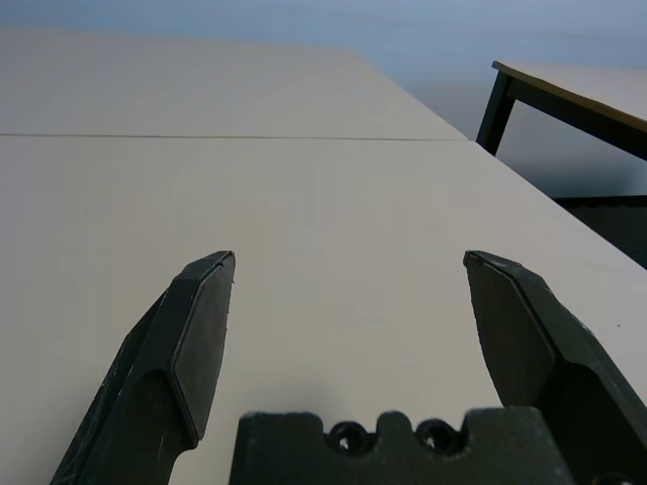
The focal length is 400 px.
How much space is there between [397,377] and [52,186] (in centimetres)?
30.9

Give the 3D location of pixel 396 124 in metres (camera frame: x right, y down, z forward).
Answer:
(0.110, -0.152, 0.530)

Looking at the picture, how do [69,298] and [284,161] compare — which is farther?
[284,161]

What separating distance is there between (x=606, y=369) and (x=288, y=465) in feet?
0.202

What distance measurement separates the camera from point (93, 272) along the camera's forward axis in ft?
0.804

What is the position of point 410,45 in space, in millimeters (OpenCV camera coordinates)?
(344, -681, 1405)

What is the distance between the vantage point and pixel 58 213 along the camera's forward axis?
0.297 meters

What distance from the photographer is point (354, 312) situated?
239 mm

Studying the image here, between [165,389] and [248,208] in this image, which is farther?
[248,208]

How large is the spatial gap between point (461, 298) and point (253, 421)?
8.80 inches

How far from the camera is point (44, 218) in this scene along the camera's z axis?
28.9cm

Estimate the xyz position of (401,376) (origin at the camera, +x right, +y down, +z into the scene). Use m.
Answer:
(0.045, 0.071, 0.204)

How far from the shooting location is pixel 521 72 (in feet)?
3.420

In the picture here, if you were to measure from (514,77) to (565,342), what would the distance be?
1.209 m

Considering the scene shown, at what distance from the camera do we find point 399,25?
1.352 meters

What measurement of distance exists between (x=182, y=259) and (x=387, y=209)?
0.563 ft

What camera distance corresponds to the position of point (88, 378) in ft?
0.604

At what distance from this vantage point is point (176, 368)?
0.257ft

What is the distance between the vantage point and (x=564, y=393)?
0.257 feet

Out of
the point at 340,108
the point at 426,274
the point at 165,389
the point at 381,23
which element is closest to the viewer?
the point at 165,389

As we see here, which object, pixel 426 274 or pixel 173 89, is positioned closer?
pixel 426 274

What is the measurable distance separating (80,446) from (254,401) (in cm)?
12.7

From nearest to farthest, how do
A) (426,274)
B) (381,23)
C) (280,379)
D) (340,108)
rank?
(280,379) → (426,274) → (340,108) → (381,23)
